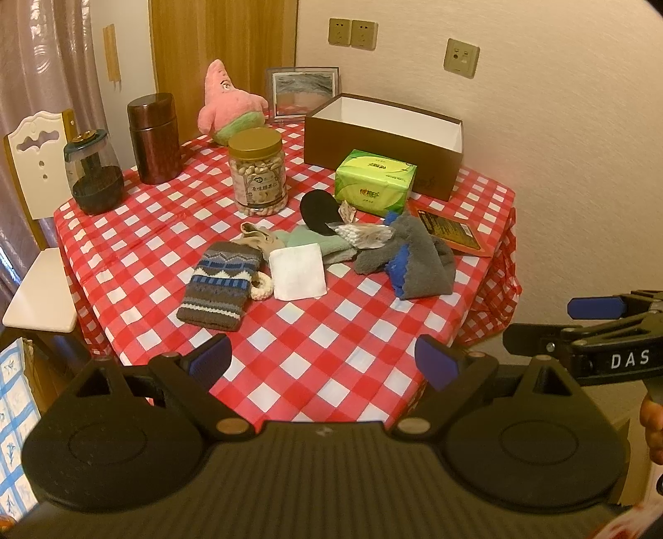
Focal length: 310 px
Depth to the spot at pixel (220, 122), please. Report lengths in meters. 0.689
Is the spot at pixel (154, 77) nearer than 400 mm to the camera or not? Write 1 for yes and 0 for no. 0
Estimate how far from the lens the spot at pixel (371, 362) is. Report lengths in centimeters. 35.9
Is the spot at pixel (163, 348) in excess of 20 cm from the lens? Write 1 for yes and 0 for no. 1
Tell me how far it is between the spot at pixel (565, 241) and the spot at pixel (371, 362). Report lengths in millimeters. 696
